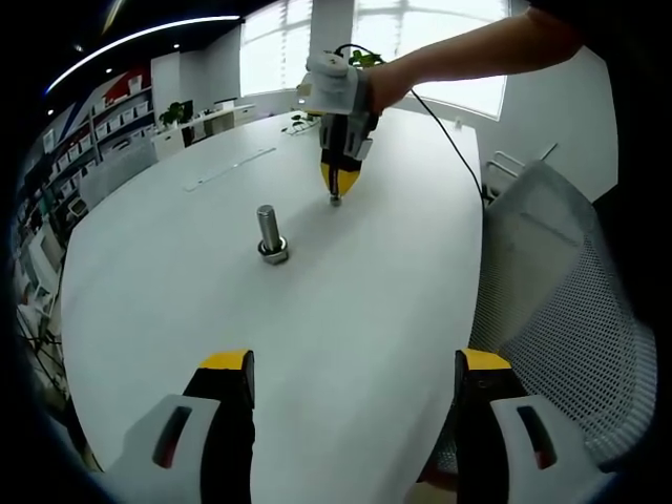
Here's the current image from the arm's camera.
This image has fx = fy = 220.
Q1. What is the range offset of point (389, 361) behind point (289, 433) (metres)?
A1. 0.049

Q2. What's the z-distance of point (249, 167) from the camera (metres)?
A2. 0.479

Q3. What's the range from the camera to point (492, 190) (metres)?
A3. 1.270

